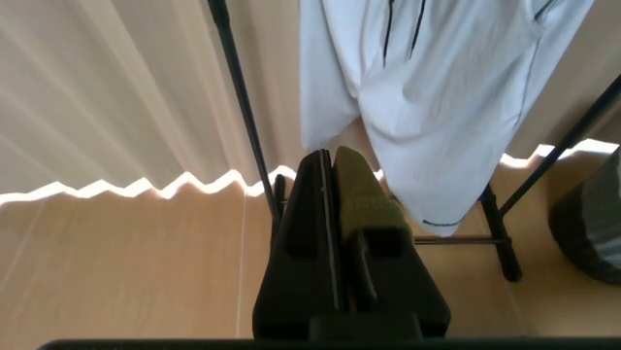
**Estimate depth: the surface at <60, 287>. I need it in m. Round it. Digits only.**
1.05

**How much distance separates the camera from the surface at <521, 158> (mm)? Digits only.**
1125

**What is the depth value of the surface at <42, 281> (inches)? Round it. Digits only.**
42

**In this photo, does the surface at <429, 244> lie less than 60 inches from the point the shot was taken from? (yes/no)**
Yes

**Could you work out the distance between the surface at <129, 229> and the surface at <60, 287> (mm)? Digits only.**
270

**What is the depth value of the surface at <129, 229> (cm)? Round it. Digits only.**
115

